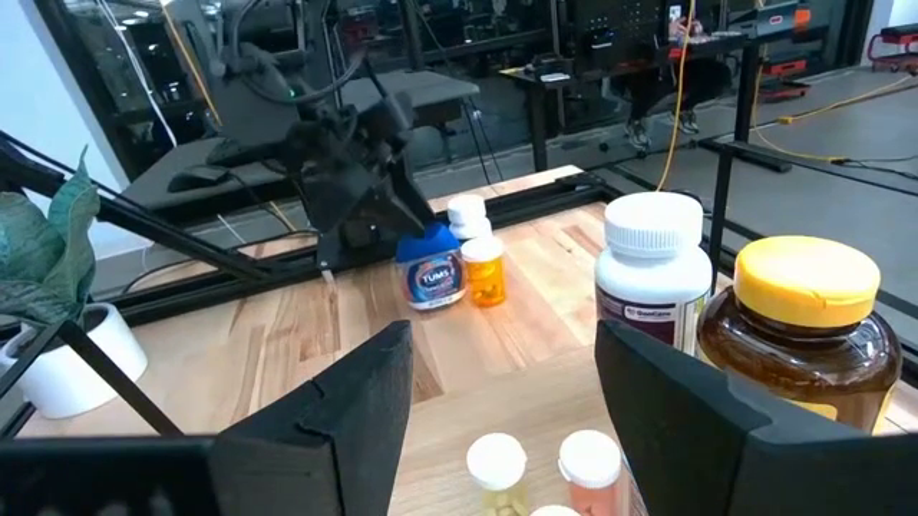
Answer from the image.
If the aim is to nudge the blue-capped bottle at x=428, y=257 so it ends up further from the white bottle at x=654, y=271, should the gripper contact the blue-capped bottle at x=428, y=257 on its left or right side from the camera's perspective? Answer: right
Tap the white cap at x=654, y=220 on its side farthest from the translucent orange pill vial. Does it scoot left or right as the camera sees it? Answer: left
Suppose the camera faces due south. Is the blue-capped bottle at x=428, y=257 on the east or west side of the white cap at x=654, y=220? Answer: east
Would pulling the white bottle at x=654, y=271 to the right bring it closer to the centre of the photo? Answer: no
